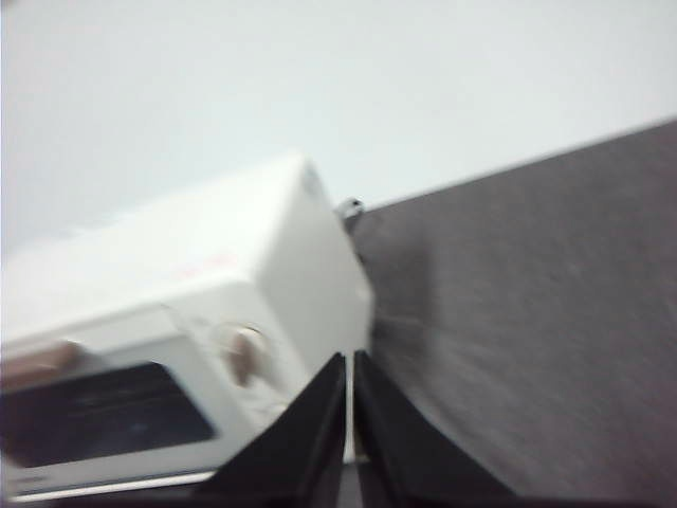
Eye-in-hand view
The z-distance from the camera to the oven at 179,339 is 31.6 centimeters.
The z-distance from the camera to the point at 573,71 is 64.2 centimeters.
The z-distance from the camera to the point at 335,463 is 10.1 centimeters.
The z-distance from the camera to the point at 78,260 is 41.8 centimeters.
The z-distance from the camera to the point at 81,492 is 44.5 centimeters.
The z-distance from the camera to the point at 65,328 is 32.1 centimeters.
